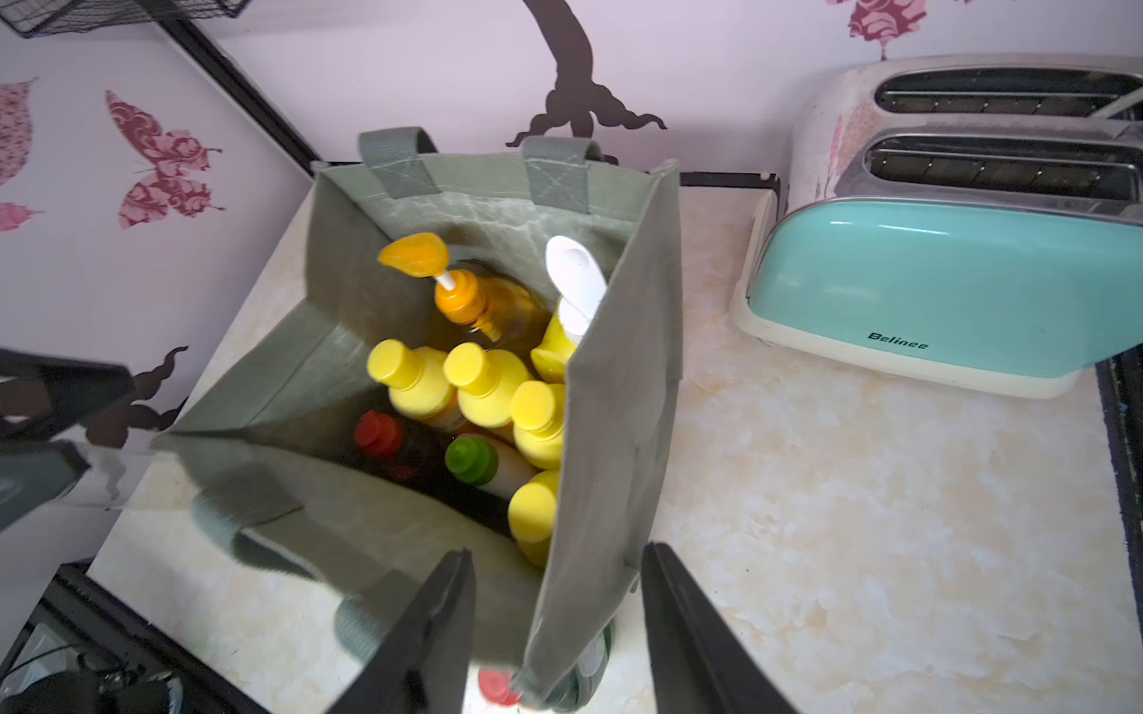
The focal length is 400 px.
Query: What's the red cap at 378,432's width?
Result: about 3.5 cm
Query: Which of the red cap at 378,432 and the strap handle at 557,157 is at the front, depth-wise?
Result: the strap handle
